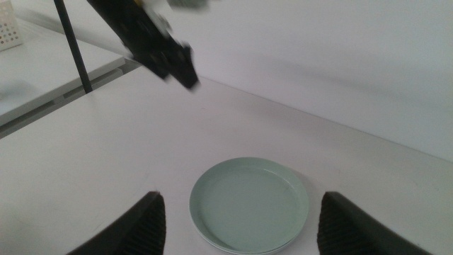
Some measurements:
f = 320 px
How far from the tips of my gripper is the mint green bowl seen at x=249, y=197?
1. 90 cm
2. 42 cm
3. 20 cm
2.
